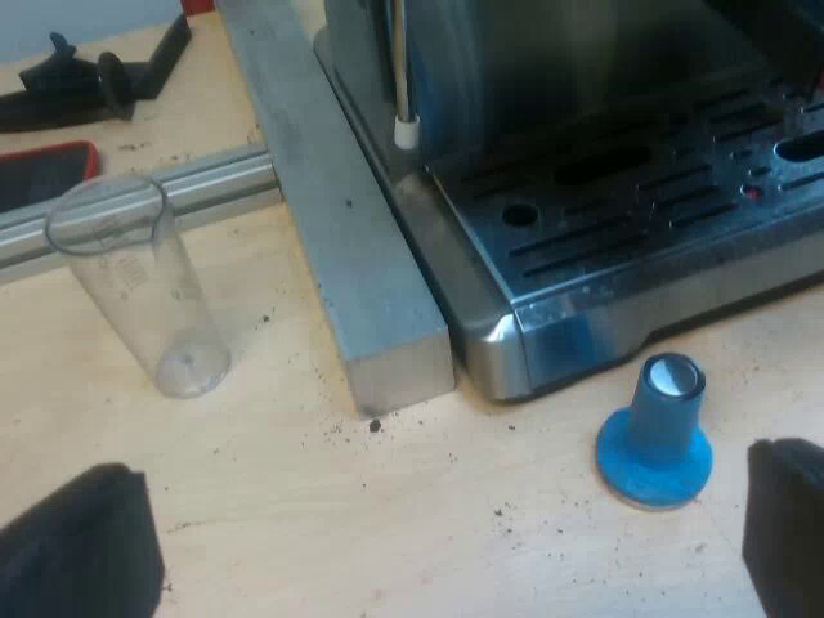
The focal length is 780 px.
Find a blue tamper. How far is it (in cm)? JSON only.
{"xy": [654, 431], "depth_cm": 32.1}
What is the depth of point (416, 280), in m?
0.377
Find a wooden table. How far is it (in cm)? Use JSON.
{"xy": [386, 515], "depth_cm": 35.1}
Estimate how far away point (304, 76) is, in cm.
50.7
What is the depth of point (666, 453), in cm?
33.0
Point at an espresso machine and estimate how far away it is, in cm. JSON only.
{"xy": [618, 193], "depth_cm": 39.8}
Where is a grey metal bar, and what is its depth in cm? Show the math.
Location: (335, 206)
Endpoints: (291, 211), (375, 182)
Size in the image = sqrt((375 - 291)^2 + (211 - 182)^2) = 89 px
Real size: about 4.8 cm
Distance from the camera = focal length * real size / size in the image = 780 * 4.8 / 89 = 42.1 cm
